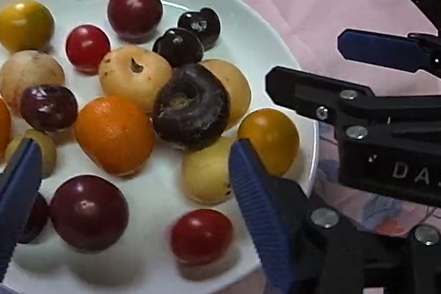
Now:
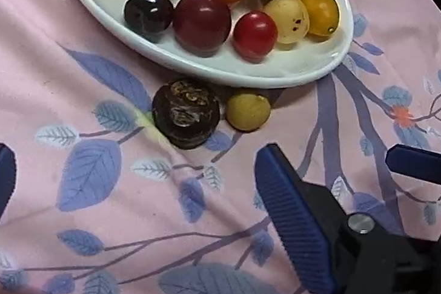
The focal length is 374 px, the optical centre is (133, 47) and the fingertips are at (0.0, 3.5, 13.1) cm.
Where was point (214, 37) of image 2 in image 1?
[102, 239]
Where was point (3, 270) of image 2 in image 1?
out of view
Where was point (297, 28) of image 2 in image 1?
[230, 191]
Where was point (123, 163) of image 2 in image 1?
out of view
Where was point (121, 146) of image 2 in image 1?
out of view
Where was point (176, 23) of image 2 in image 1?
[55, 224]
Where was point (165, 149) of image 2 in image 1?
out of view
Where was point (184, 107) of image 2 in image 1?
out of view
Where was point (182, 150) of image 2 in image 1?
out of view
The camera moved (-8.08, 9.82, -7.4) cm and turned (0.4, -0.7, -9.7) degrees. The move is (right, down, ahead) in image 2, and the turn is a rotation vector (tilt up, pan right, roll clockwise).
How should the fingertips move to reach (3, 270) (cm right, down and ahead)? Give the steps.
In image 1: out of view, so can't triangulate
Estimated depth ≈ 14.3 cm
Right of the camera ≈ -6.0 cm
Down from the camera ≈ 10.3 cm
From the fingertips = (right, down, depth) - fingertips = (-6.0, 10.3, 14.3) - (0.0, 3.5, 13.1) = (-6.0, 6.8, 1.2) cm
If I closed now, would that point be between the fingertips? no
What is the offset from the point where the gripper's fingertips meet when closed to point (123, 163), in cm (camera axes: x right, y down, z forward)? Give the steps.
In image 1: out of view, so can't triangulate
Estimated depth ≈ 19.6 cm
Right of the camera ≈ -0.5 cm
Down from the camera ≈ 6.3 cm
From the fingertips = (right, down, depth) - fingertips = (-0.5, 6.3, 19.6) - (0.0, 3.5, 13.1) = (-0.5, 2.8, 6.5) cm
If I closed now, would that point be between the fingertips? no
